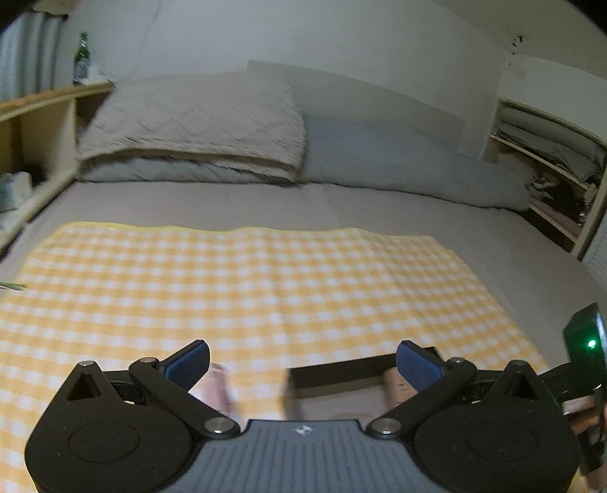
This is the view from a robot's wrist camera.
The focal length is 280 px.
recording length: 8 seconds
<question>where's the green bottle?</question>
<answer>on top of the left shelf</answer>
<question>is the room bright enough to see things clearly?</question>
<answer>yes, the room is well lit and most things are easy to see.</answer>
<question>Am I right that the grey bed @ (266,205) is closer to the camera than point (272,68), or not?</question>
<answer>yes</answer>
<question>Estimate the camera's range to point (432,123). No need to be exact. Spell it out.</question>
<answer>one hundred nineteen centimetres</answer>
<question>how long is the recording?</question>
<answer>the recording is 8 seconds long.</answer>
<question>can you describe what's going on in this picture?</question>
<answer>it's a bedroom with a grey bed that has a yellow and white checked cloth spread over it. an open black box sits on the cloth, partly behind the black gripper in front of the camera. there are pillows at the back and shelves on both sides.</answer>
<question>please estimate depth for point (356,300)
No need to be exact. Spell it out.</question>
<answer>forty-eight centimetres</answer>
